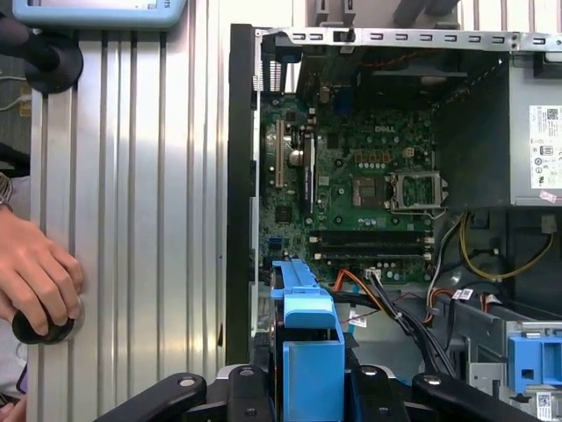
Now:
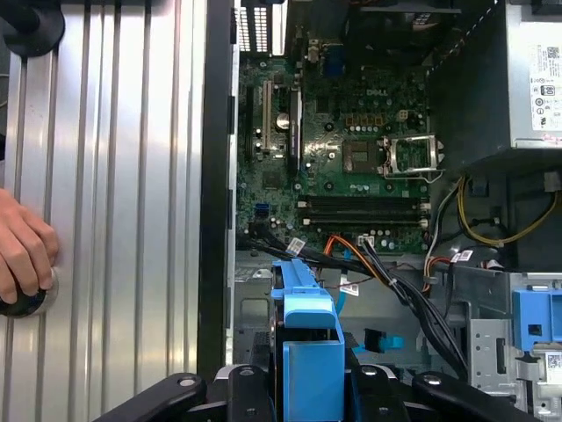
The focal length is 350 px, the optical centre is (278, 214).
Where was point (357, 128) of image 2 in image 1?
[366, 165]
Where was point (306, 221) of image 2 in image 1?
[317, 256]
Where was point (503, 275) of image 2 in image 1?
[500, 322]
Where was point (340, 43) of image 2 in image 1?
[350, 85]
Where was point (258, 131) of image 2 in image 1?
[272, 168]
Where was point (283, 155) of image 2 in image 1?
[295, 190]
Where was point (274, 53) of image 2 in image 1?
[286, 90]
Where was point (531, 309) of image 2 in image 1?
[525, 356]
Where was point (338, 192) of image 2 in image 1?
[347, 225]
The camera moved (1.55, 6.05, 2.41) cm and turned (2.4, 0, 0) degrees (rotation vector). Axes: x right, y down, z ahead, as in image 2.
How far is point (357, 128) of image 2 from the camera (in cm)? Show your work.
Same point in image 1: (366, 165)
Lens distortion: small
With the camera's turn undone = (366, 165) rotated by (-2.4, 0, 0) degrees = (366, 180)
Shift in y = 180 − 128 = 52 px
Pixels from centre = 180 − 214 = -34 px
Depth = (focal length × move down − pixels from centre × move ahead) ÷ shift = (350 × 6.05 − (-34) × 2.41) ÷ 52 = (2117.5 − (-81.94)) ÷ 52 = 2199.44 ÷ 52 = 42.3 cm
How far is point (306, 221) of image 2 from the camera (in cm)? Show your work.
Same point in image 1: (317, 256)
Lens distortion: small
With the camera's turn undone = (317, 256) rotated by (-2.4, 0, 0) degrees = (317, 271)
Shift in y = 271 − 221 = 50 px
Pixels from centre = 271 − 214 = 57 px
Depth = (focal length × move down − pixels from centre × move ahead) ÷ shift = (350 × 6.05 − 57 × 2.41) ÷ 50 = (2117.5 − 137.37) ÷ 50 = 1980.13 ÷ 50 = 39.6 cm
